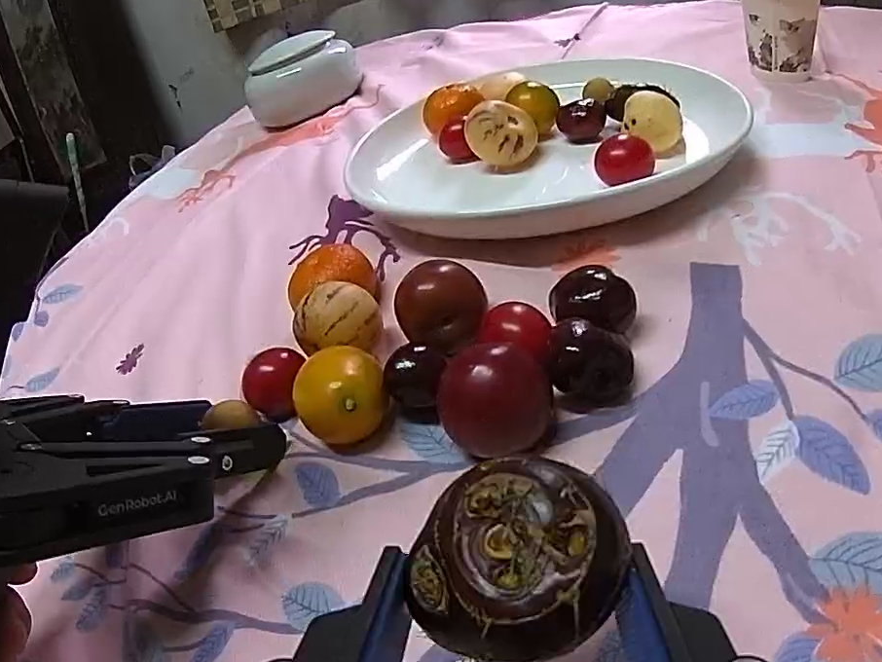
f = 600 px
1. If the red tomato @ [269, 374] and the dark round fruit @ [517, 567] were swept rightward together in the camera's view, which of the dark round fruit @ [517, 567] or the red tomato @ [269, 374] would be at the back, liable to be bumped from behind?
the red tomato
2. To carry the dark round fruit @ [517, 567] over to the red tomato @ [269, 374], should the arm head toward the right side of the frame?
no
3. Suppose the yellow tomato @ [339, 391] and the dark round fruit @ [517, 567] were aligned directly in front of the lens, one behind the other. Which would hide the other, the dark round fruit @ [517, 567] or the yellow tomato @ [339, 391]?
the dark round fruit
4. Cutting away the image from the bottom up, is the dark round fruit @ [517, 567] gone before the yellow tomato @ [339, 391]?
yes
